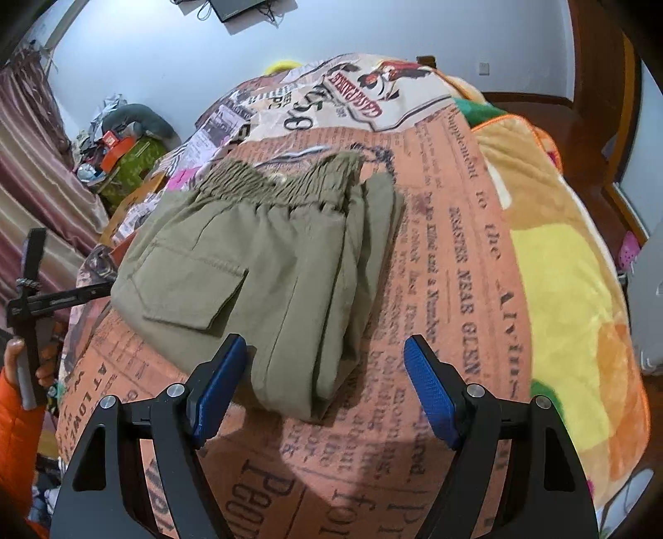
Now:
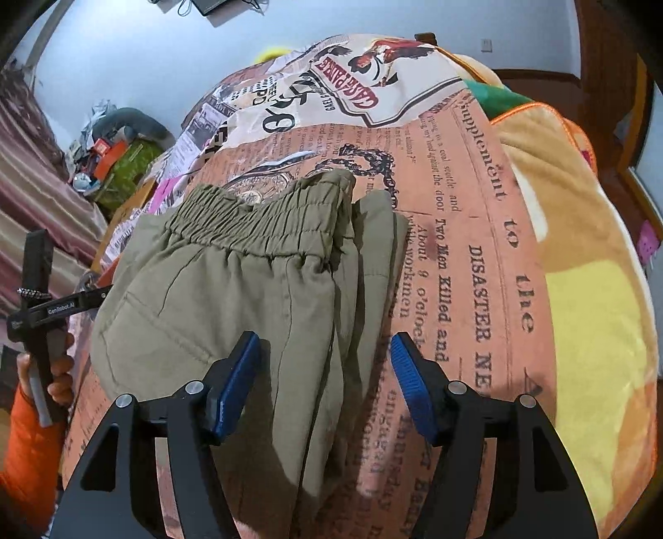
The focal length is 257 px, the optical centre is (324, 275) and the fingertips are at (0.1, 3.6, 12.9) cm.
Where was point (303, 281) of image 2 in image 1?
[321, 217]
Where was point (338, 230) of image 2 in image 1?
[349, 190]
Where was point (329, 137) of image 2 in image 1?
[342, 136]
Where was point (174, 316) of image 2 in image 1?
[208, 247]
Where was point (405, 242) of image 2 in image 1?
[401, 208]
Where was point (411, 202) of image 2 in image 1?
[407, 180]
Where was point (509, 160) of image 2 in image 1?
[483, 155]
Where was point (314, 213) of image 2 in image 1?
[330, 178]
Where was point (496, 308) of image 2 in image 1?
[471, 244]
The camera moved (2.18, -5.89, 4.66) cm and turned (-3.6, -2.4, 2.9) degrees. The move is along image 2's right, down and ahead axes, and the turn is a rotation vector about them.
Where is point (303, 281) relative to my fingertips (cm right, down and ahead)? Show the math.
Match in image 1: (321, 217)
Lens distortion: small
Without the rotation = (321, 217) rotated by (3.6, 2.4, -2.9) degrees = (328, 200)
Shift in y = 200 - 281 = -81 px
Pixels from centre = 200 - 275 = -75 px
Depth = (focal length × move down - pixels from centre × move ahead) / shift = (257 × (-5.89) - (-75) × 4.66) / (-81) = (-1513.73 - (-349.5)) / (-81) = -1164.23 / (-81) = 14.4 cm
Right of the camera = (x - centre x) × depth / focal length = (303 - 324) × 14.4 / 257 = -1.2 cm
Down from the camera = (y - centre y) × depth / focal length = (281 - 275) × 14.4 / 257 = 0.3 cm
Offset = (right, down, depth) - fingertips = (-1.2, 0.3, 14.4) - (0.1, 3.6, 12.9) = (-1.3, -3.3, 1.5) cm
Between the fingers? no
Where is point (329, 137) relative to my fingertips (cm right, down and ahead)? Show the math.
Match in image 1: (342, 136)
Lens distortion: too large to triangulate
Estimated depth ≈ 26.1 cm
Right of the camera ≈ 0.6 cm
Down from the camera ≈ -15.6 cm
Offset = (right, down, depth) - fingertips = (0.6, -15.6, 26.1) - (0.1, 3.6, 12.9) = (0.5, -19.2, 13.2) cm
Between the fingers? no
